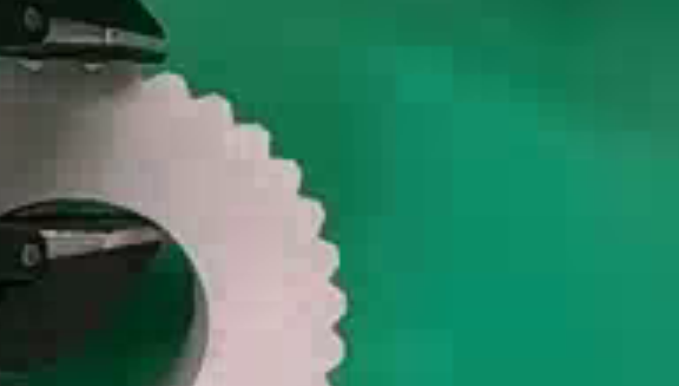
Does the spot at pixel x=316, y=83 appear closer to the camera than the spot at pixel x=624, y=302 in this picture?
yes
The spot at pixel x=507, y=154 or the spot at pixel x=203, y=182: which one is nearer the camera?
In the depth comparison of the spot at pixel x=507, y=154 and the spot at pixel x=203, y=182, the closer one is the spot at pixel x=203, y=182.
Measure how much further back the spot at pixel x=493, y=352 is relative to the spot at pixel x=316, y=288.
The depth of the spot at pixel x=493, y=352 exceeds that of the spot at pixel x=316, y=288 by 10.0 centimetres.
